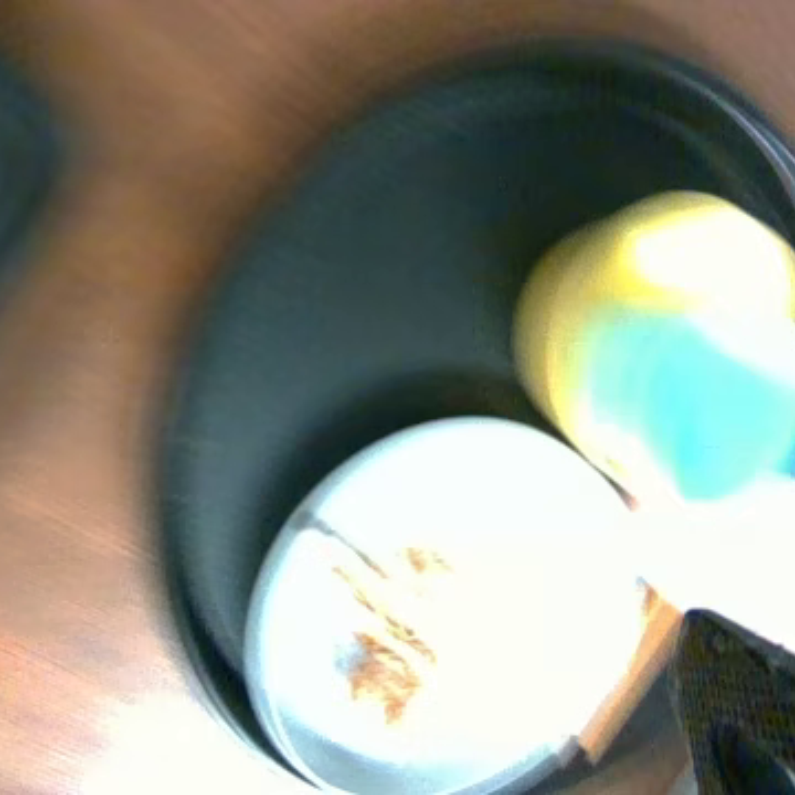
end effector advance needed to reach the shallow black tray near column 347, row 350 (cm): 20
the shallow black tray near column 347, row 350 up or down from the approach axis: down
